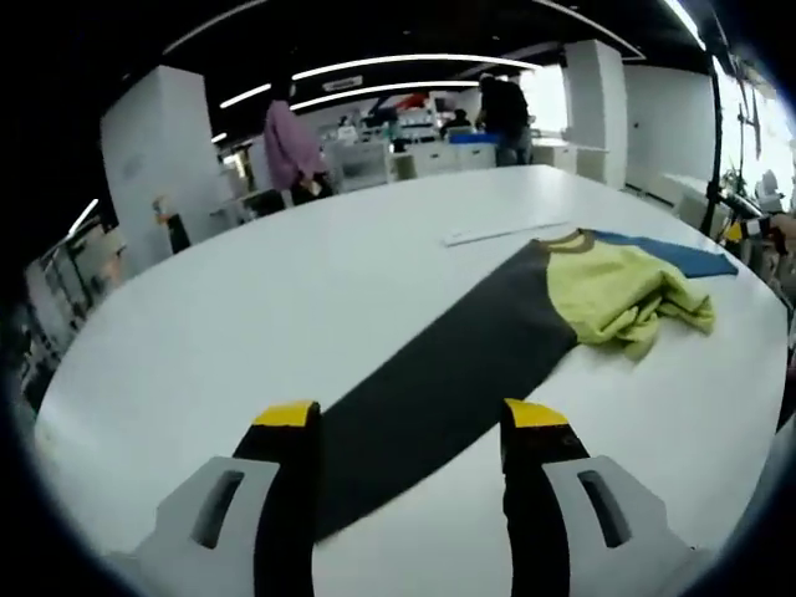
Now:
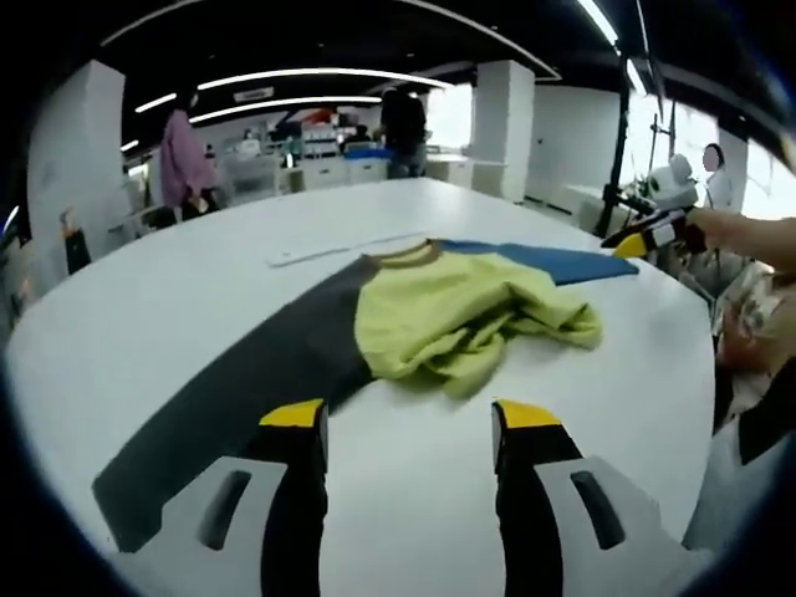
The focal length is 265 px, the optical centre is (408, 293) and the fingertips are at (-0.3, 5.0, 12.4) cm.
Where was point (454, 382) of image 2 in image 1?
[634, 347]
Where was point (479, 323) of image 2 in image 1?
[643, 304]
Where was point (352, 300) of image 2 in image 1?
[542, 278]
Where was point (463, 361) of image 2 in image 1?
[636, 331]
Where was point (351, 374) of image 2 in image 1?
[568, 338]
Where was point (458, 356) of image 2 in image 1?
[634, 327]
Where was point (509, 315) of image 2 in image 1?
[659, 299]
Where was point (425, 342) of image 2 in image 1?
[614, 315]
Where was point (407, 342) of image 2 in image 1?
[598, 315]
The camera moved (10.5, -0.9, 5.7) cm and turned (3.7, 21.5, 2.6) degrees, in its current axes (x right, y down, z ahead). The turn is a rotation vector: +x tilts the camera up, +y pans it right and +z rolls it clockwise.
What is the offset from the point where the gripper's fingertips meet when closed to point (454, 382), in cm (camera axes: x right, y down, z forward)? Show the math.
Same point in image 1: (634, 347)
Lens distortion: too large to triangulate
Estimated depth: about 19.0 cm
Right of the camera: about 3.5 cm
Down from the camera: about 6.7 cm
From the fingertips = (right, down, depth) - fingertips = (3.5, 6.7, 19.0) - (-0.3, 5.0, 12.4) = (3.8, 1.7, 6.6) cm
Between the fingers? no
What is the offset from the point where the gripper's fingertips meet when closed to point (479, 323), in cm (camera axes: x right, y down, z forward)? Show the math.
Same point in image 1: (643, 304)
Lens distortion: too large to triangulate
Estimated depth: about 23.2 cm
Right of the camera: about 6.4 cm
Down from the camera: about 2.7 cm
From the fingertips = (right, down, depth) - fingertips = (6.4, 2.7, 23.2) - (-0.3, 5.0, 12.4) = (6.7, -2.3, 10.8) cm
Between the fingers? no
